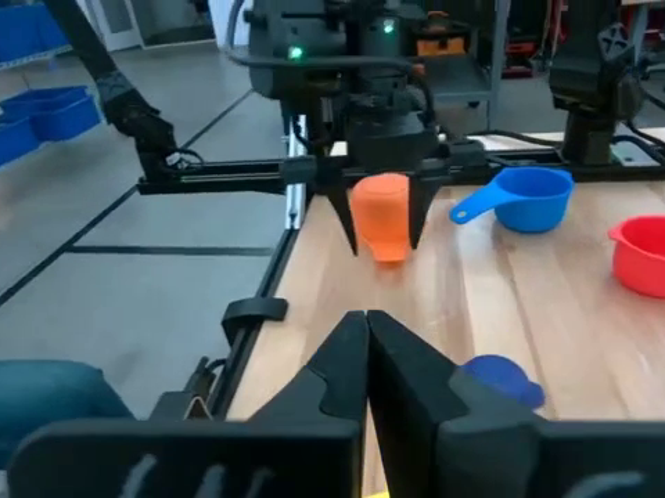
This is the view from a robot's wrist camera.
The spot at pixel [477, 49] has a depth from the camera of 330 cm.
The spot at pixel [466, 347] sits 36 cm from the camera.
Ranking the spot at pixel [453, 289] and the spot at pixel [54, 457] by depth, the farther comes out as the spot at pixel [453, 289].
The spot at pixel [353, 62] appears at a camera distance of 34 cm.
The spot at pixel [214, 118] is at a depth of 371 cm.
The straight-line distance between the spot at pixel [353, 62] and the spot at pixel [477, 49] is 339 cm.
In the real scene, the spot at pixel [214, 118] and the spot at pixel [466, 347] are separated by 371 cm, point to point.
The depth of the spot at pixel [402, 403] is 7 cm.
